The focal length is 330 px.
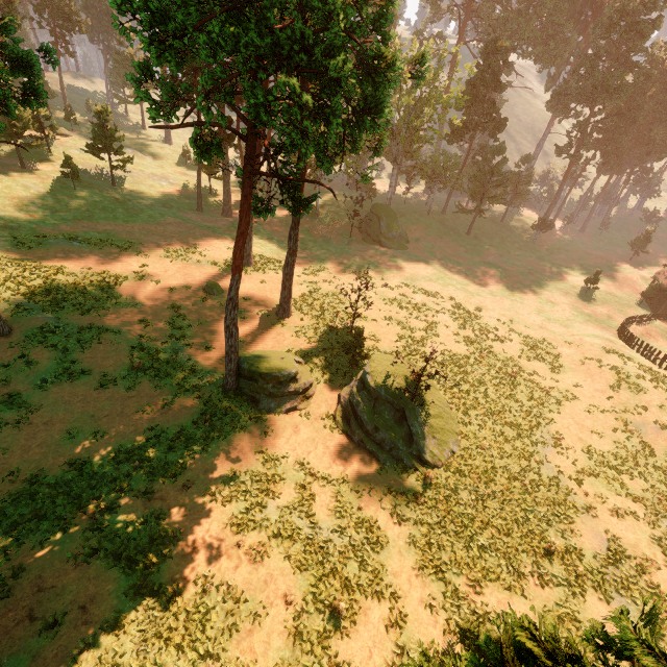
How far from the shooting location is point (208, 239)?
37.7 metres

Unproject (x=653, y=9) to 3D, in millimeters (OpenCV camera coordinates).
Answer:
(43062, -43482, 44812)

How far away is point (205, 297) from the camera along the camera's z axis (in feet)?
93.6

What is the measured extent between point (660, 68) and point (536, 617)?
84927mm

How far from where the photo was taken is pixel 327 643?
11.6m

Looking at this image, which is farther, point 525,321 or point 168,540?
point 525,321

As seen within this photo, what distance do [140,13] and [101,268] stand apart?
24566 mm

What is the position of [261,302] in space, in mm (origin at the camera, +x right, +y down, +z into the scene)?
(-6580, -2793, 30297)

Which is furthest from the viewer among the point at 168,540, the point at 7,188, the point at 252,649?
the point at 7,188

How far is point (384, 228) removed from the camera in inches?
1946

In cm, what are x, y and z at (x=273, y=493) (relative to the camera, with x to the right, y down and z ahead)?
(-288, 768, 1602)

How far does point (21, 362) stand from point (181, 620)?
16568 mm

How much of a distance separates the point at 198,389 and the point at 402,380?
12.7 meters

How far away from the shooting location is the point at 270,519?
1463cm

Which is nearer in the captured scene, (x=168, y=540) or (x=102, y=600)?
(x=102, y=600)

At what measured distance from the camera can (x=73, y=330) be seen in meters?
21.2

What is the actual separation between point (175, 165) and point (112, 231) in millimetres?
33182

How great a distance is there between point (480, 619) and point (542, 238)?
6546cm

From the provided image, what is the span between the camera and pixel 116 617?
10906 millimetres

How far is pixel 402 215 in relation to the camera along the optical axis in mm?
56531

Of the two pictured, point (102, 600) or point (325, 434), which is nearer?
point (102, 600)

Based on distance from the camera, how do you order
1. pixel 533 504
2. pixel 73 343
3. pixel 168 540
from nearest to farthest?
pixel 168 540
pixel 533 504
pixel 73 343

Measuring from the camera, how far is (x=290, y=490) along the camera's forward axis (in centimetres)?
1631
